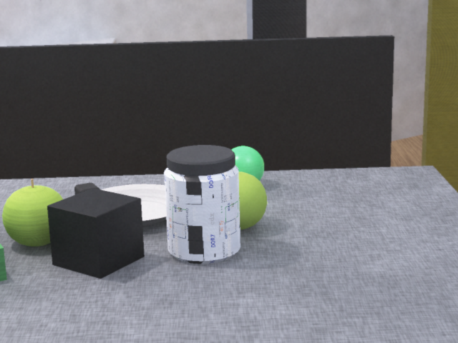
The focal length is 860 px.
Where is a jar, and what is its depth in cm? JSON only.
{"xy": [202, 204], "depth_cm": 91.1}
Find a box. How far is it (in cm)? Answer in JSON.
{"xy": [96, 232], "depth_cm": 89.0}
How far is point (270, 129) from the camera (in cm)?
160.4
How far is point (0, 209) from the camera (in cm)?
113.3
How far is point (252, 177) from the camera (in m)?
1.02
